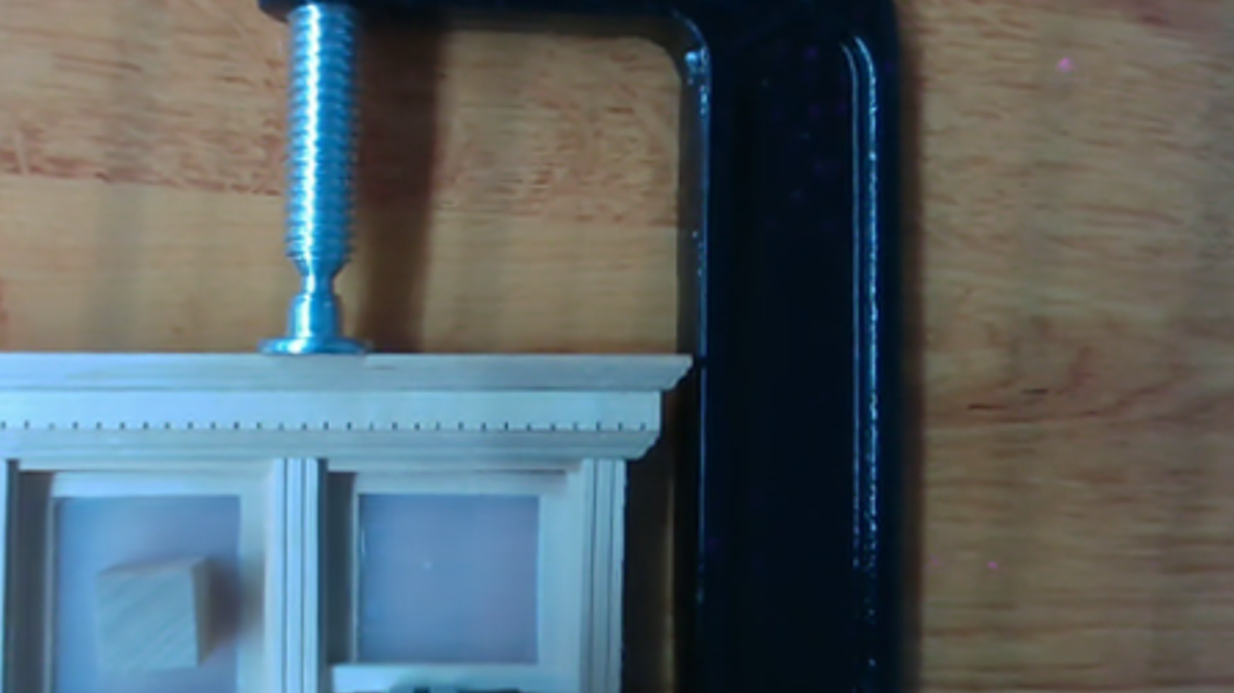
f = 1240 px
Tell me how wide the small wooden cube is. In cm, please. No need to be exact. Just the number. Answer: 2
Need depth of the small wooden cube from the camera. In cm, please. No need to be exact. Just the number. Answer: 25
